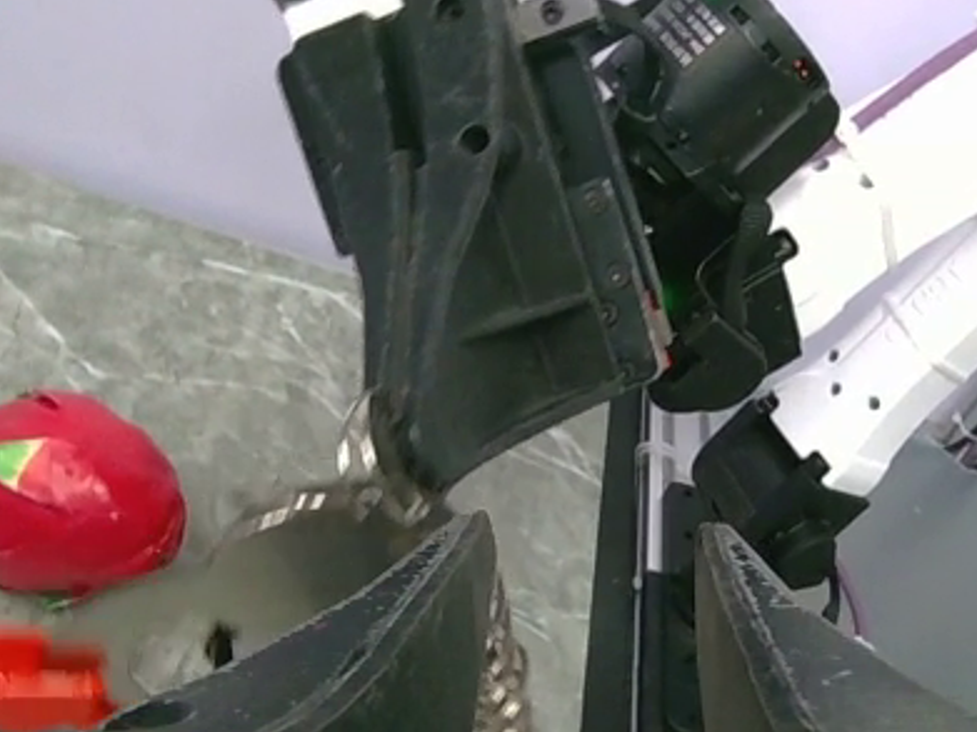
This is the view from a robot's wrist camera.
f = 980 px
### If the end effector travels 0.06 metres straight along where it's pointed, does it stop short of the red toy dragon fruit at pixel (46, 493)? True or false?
true

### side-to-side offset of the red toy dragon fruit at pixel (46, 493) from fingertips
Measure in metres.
Just about 0.246 metres left.

